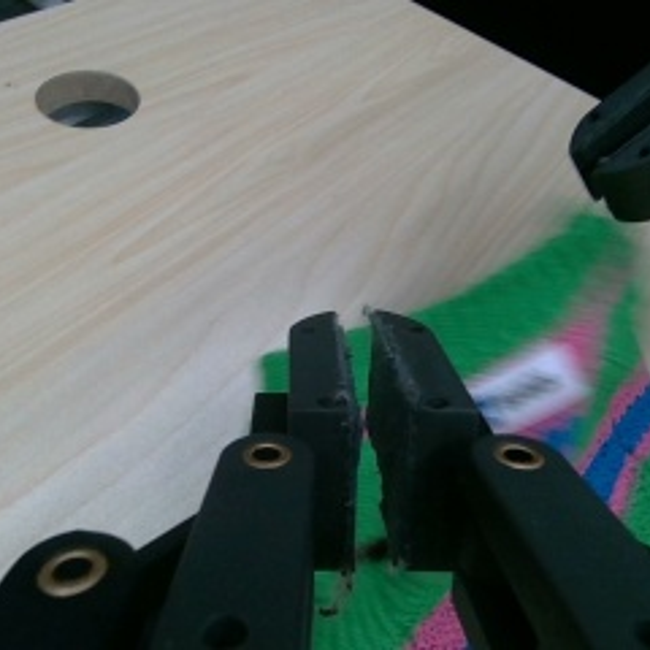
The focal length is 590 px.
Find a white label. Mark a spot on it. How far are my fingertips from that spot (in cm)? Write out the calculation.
Where the fingertips would meet: at (353, 364), depth: about 11.4 cm
White label: at (537, 385), depth: about 22.7 cm
Ahead = object depth - fingertip depth = 22.7 - 11.4 = 11.3 cm
Right of the fingertips: about 8.1 cm
Down from the fingertips: about 1.6 cm
Straight-line distance = sqrt(ahead^2 + right^2 + down^2) = sqrt(11.3^2 + 8.1^2 + 1.6^2) = 14.0 cm
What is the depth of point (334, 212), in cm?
27.3
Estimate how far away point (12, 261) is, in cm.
22.9
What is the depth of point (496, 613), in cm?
6.4
